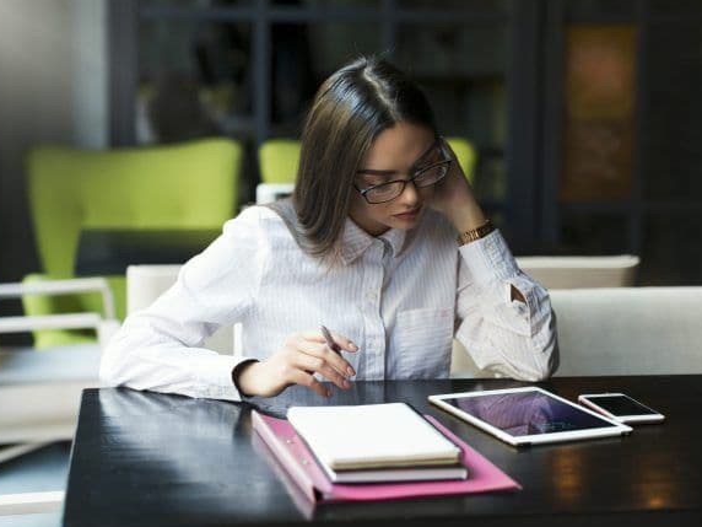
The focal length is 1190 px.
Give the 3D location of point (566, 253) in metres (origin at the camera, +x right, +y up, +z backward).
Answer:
(0.63, 0.03, -3.48)

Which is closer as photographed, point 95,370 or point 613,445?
point 613,445

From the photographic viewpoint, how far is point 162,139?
4.54 meters

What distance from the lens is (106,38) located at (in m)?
4.44

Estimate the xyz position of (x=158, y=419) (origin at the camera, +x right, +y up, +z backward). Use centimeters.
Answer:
(-26, -21, -162)

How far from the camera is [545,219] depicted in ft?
15.4

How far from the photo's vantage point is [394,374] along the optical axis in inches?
79.4

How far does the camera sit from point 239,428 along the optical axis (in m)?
1.58

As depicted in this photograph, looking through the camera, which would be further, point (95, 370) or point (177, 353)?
point (95, 370)

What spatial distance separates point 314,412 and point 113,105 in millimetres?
3114

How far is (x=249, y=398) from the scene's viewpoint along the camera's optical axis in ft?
5.66

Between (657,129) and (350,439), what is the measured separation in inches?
144

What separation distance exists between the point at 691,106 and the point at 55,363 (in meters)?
2.81

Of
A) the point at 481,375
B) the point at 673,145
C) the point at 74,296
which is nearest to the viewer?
the point at 481,375

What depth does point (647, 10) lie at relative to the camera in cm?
466

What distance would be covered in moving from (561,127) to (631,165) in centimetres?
34

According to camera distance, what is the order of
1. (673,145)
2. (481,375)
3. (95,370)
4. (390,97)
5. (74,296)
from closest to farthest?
1. (390,97)
2. (481,375)
3. (95,370)
4. (74,296)
5. (673,145)

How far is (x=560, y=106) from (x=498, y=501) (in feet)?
11.5

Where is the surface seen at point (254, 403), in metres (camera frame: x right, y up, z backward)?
(-0.14, -0.20, -1.70)

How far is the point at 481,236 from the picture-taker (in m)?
2.02

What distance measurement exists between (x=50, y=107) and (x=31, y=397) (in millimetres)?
1899

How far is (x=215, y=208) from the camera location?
4.33m

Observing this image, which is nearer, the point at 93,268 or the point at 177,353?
the point at 177,353
